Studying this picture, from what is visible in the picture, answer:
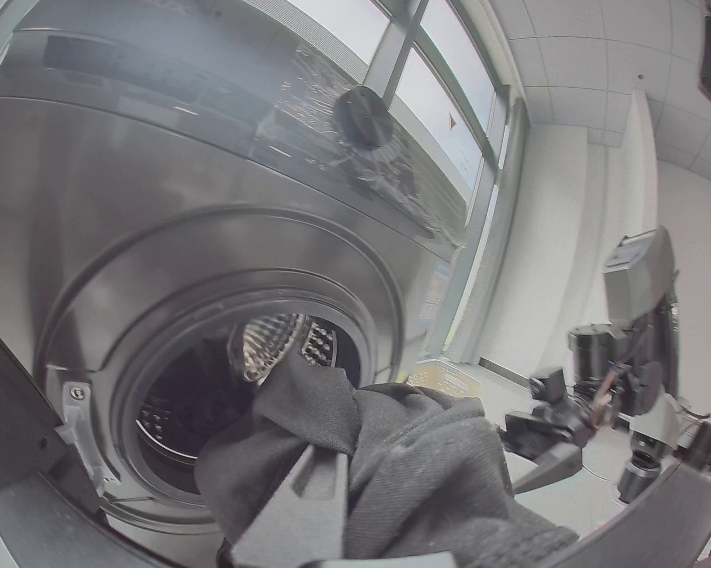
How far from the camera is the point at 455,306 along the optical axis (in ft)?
6.44

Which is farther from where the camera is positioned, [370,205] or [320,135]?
[370,205]

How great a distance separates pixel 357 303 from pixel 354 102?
20.8cm

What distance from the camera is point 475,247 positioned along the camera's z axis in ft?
6.28

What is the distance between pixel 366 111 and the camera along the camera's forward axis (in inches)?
6.76

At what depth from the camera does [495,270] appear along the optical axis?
2.00m

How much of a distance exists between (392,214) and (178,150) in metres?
0.20

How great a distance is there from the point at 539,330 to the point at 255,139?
8.193ft

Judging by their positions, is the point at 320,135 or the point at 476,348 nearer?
the point at 320,135

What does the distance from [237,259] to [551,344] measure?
2.51 metres

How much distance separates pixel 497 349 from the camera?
6.698 feet

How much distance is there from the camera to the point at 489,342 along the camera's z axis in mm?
2097

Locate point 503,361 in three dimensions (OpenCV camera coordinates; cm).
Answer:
(146.3, 76.0, 198.7)

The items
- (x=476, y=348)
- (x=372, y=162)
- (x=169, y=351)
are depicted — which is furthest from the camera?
(x=476, y=348)

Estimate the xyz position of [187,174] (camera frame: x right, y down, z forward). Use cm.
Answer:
(-10.2, -6.8, 11.5)

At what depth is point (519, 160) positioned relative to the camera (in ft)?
6.24

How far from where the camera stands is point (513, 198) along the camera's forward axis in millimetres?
1940

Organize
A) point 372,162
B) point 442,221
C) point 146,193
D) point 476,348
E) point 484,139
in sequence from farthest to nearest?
1. point 476,348
2. point 484,139
3. point 442,221
4. point 372,162
5. point 146,193

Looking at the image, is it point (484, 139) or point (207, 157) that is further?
point (484, 139)

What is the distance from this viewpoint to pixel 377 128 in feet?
0.60

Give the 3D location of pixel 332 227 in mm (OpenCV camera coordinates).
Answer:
(-21, -51, 207)

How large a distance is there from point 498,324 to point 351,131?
2413mm

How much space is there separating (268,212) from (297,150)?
0.05m
